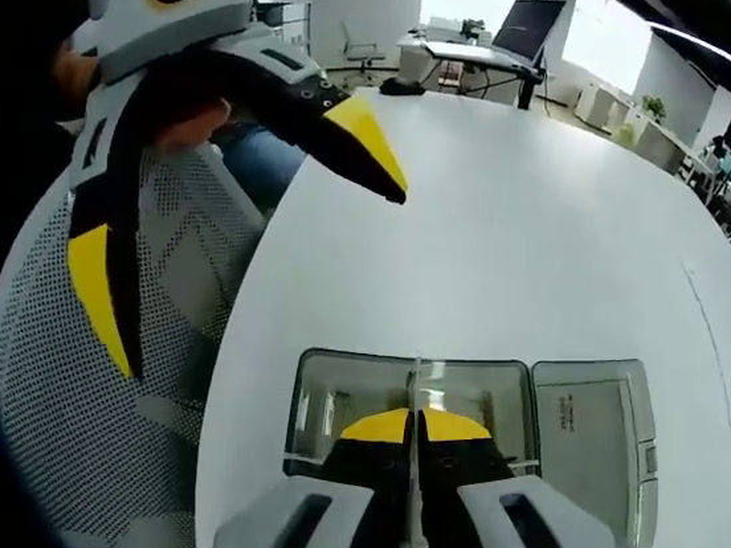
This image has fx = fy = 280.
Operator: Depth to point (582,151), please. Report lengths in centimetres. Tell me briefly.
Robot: Measured from the camera, point (582,151) is 40.6 cm away.
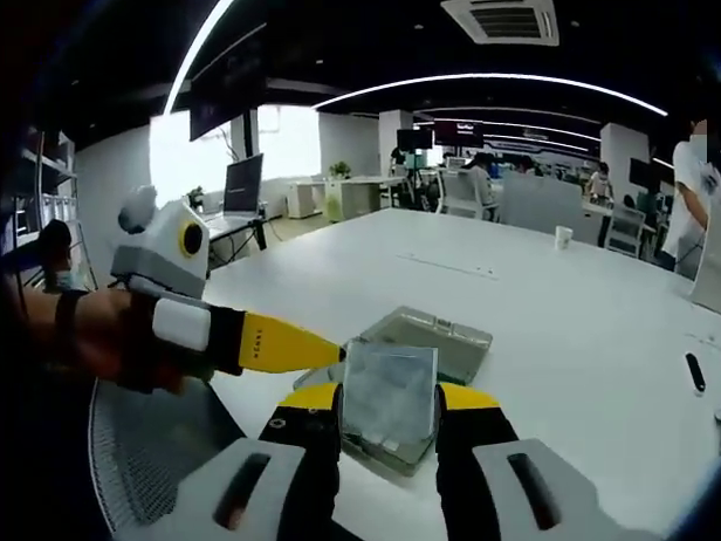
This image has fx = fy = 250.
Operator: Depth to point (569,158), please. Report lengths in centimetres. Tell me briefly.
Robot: Measured from the camera, point (569,158) is 372.5 cm away.
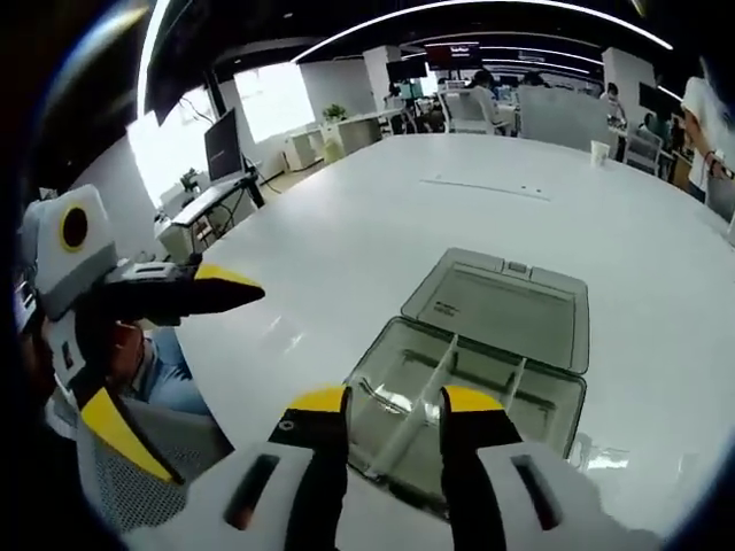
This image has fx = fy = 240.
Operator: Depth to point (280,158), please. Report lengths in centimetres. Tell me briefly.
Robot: Measured from the camera, point (280,158) is 410.6 cm away.
